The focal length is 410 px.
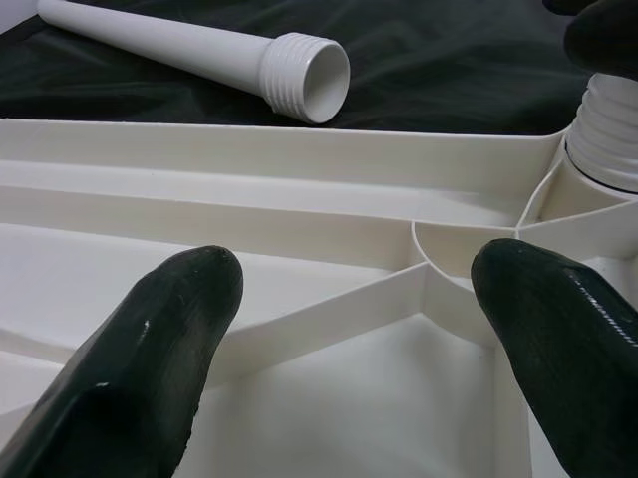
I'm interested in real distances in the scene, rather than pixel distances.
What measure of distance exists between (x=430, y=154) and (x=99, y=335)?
0.500ft

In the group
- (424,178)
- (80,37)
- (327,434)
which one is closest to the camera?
(327,434)

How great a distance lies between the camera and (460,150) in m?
0.173

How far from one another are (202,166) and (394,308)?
0.139 metres

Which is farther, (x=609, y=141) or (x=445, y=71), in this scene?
(x=445, y=71)

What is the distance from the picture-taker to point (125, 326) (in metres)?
0.062

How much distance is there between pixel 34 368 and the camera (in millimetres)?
156

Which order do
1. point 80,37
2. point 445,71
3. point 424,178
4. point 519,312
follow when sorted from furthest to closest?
point 80,37
point 445,71
point 424,178
point 519,312

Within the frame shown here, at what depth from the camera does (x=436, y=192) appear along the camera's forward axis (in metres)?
0.188

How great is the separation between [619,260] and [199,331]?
14.4 centimetres

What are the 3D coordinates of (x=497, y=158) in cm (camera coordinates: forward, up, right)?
(17.0, 3.3, 7.4)

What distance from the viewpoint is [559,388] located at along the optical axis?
0.220 ft

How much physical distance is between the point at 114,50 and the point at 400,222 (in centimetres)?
36.1

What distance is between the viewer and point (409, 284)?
13.5 centimetres

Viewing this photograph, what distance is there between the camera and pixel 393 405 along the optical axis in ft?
0.408

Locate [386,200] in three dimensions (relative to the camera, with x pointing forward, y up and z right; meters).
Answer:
(0.189, 0.017, 0.030)

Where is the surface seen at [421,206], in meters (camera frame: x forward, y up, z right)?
(0.183, 0.014, 0.045)

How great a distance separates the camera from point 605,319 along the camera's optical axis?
6.1 centimetres

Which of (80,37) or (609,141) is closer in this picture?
(609,141)

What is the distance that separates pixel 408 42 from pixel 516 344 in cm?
27.4

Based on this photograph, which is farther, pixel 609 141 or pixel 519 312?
pixel 609 141

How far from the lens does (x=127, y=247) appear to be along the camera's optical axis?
0.652ft

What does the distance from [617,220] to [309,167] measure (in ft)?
0.426
